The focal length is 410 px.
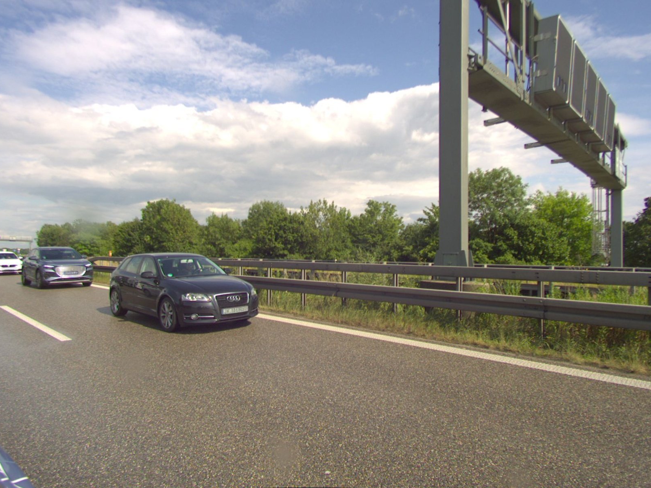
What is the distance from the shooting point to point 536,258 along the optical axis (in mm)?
31744

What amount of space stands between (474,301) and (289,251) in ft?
137

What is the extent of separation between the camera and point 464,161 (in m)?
8.22

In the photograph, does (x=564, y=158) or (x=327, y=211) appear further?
(x=327, y=211)

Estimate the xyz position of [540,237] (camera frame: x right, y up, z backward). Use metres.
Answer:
(16.52, 0.48, -32.00)

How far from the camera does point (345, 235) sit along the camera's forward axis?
1791 inches

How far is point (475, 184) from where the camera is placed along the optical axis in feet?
110

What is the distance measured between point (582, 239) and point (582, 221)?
2.87 metres

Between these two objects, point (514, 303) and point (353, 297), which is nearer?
point (514, 303)

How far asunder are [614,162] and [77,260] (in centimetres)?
2425

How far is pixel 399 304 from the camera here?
832cm

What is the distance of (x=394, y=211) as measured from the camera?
56493 millimetres

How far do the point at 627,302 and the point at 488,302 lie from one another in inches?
73.3

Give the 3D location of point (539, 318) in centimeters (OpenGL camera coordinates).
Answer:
(339, -116, -661)

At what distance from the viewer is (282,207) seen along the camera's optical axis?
60.2 meters

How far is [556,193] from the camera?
39.7m

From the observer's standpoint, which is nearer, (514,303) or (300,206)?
(514,303)

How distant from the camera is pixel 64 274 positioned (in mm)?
15517

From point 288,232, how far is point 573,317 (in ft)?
139

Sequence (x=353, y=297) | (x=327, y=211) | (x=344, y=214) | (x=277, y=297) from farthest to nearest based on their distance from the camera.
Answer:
(x=344, y=214) → (x=327, y=211) → (x=277, y=297) → (x=353, y=297)

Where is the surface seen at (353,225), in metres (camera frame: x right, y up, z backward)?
(3.14, 2.06, -46.69)

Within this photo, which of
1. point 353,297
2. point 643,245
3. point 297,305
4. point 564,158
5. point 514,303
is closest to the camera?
point 514,303

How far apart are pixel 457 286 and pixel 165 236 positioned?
7036 cm
